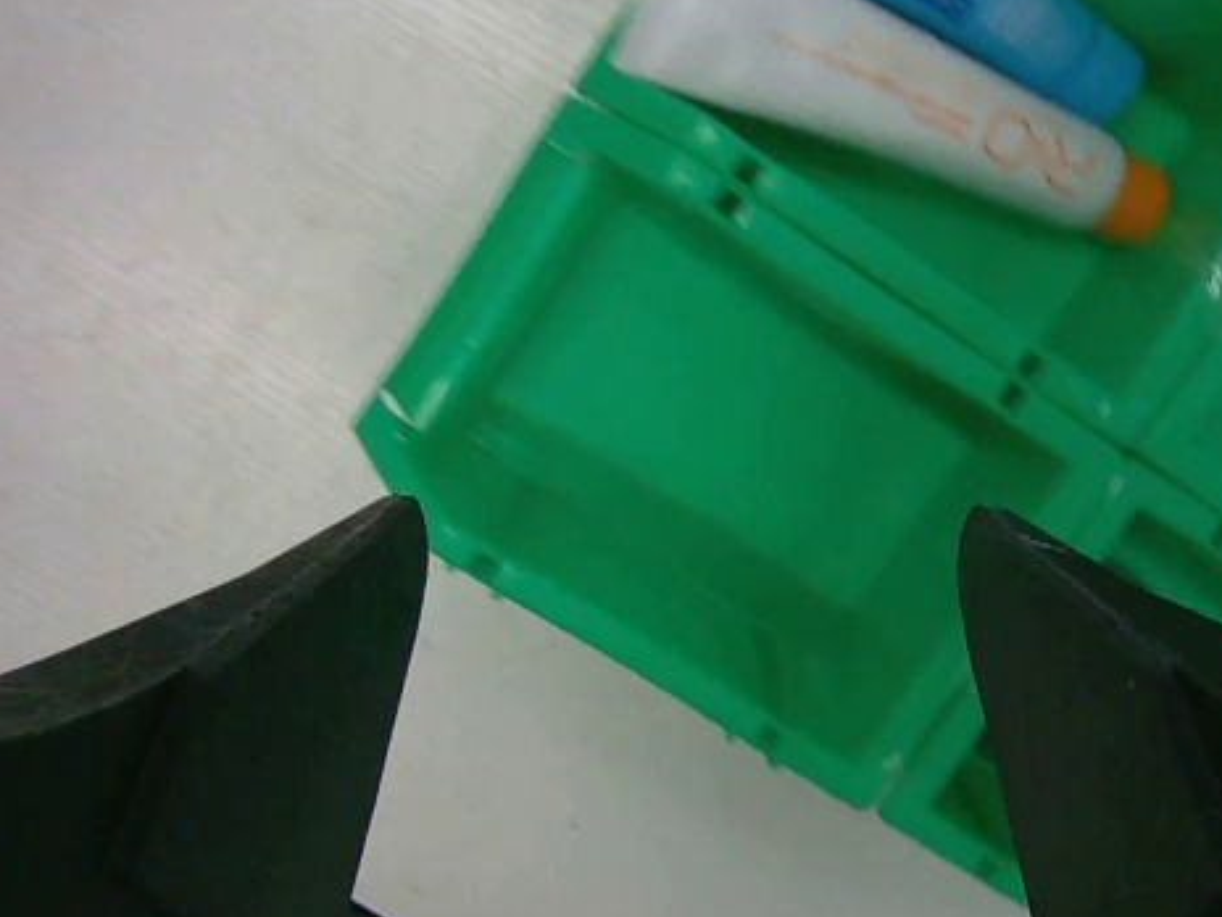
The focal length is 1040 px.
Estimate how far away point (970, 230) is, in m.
0.336
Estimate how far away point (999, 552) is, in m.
0.129
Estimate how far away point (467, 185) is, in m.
0.334
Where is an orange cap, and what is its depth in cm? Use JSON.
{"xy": [1139, 206], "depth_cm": 31.1}
